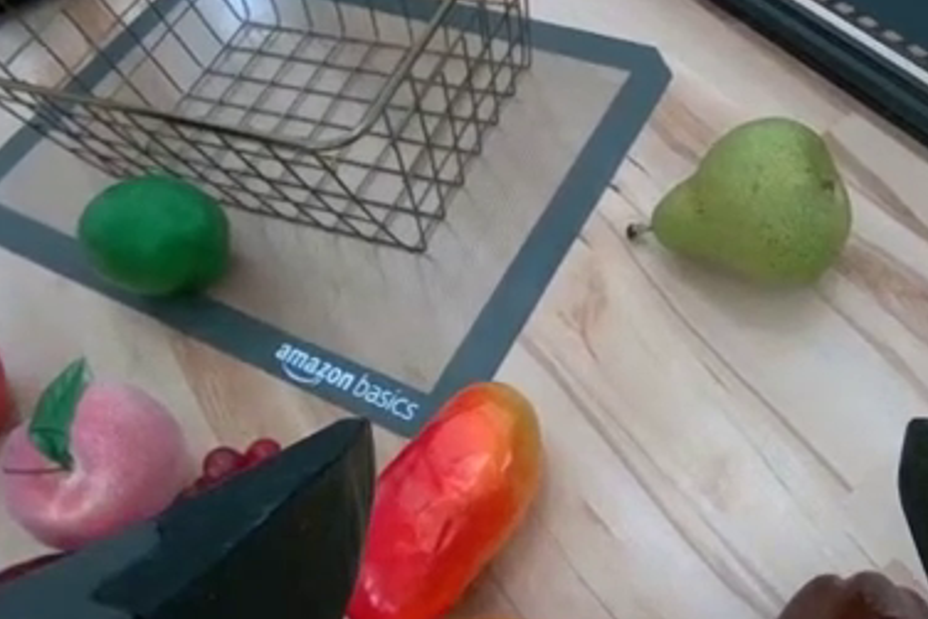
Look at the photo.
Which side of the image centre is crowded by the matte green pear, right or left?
Right
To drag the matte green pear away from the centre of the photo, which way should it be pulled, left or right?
Right
